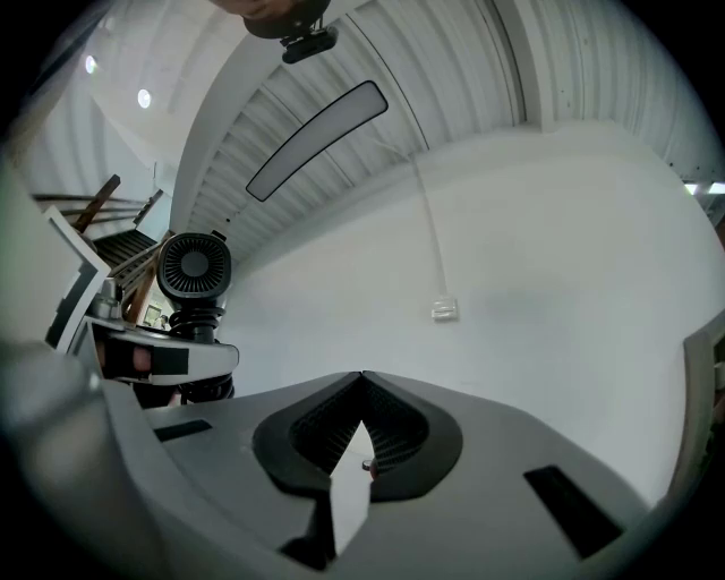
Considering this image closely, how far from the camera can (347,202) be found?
53.67 inches

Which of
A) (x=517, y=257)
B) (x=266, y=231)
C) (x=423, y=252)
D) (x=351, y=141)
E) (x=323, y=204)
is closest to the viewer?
(x=517, y=257)

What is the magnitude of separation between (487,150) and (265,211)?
2172 millimetres

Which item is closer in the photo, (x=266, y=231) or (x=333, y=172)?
(x=333, y=172)

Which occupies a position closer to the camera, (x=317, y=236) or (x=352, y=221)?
(x=352, y=221)

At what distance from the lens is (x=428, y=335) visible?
0.593 metres

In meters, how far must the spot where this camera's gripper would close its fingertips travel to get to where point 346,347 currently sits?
0.708

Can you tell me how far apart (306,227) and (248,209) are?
34.30 inches

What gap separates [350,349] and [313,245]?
94.5 centimetres

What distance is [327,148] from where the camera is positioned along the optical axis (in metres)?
1.125

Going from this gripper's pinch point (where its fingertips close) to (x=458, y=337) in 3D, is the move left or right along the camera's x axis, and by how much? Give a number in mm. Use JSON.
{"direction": "right", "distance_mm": 334}

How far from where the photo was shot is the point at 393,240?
0.881m

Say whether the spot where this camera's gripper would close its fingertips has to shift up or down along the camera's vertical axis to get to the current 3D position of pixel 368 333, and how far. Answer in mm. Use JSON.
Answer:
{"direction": "down", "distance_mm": 148}

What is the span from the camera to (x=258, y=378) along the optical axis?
1071 millimetres

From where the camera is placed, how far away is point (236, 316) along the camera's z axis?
1.846 meters

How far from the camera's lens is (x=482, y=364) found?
17.91 inches

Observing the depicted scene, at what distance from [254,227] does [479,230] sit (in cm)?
245.5

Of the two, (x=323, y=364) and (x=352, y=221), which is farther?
(x=352, y=221)

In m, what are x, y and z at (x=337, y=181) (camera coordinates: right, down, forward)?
(-0.236, -0.967, 1.402)

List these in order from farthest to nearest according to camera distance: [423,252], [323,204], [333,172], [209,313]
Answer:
[323,204] → [333,172] → [423,252] → [209,313]

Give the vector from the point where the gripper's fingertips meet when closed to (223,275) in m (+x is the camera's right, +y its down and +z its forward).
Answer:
(-0.116, -0.064, 0.020)

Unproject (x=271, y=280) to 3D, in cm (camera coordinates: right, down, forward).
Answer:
(-91.0, -7.7, 158.2)

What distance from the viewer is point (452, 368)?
50.1 cm

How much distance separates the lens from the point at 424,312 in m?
0.639

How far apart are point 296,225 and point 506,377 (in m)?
2.091

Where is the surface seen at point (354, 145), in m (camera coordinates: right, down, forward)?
(-0.069, -1.100, 1.095)

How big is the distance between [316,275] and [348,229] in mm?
393
